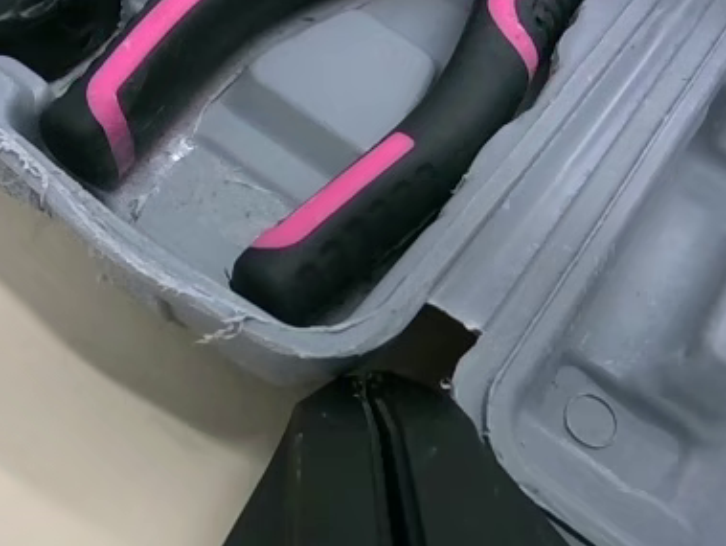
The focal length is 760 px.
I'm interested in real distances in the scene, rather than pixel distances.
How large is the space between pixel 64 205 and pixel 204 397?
0.036 metres

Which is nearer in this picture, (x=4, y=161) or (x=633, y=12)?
(x=4, y=161)

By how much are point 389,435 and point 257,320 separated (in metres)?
0.020

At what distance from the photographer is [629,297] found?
4.41 inches

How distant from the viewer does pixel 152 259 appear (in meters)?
0.084

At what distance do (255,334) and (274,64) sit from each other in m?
0.052

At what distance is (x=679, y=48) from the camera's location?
0.120 meters

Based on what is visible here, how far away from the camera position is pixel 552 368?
0.103 metres

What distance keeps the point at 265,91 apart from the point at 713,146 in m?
0.074

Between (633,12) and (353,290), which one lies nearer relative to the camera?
(353,290)

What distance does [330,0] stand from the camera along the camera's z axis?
126 millimetres

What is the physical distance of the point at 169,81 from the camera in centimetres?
10.5

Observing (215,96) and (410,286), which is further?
(215,96)

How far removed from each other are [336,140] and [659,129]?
1.79 inches

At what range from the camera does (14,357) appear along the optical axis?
0.109 meters

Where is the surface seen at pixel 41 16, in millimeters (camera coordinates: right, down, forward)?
(-46, -36, 106)

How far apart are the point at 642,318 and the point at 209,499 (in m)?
0.066

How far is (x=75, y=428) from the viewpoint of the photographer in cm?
10.4

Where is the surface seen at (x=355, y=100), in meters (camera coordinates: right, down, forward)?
(-0.002, -0.026, 0.117)

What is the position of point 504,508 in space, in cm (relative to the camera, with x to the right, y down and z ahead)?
(1.2, 2.1, 6.5)

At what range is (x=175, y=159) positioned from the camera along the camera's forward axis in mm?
109
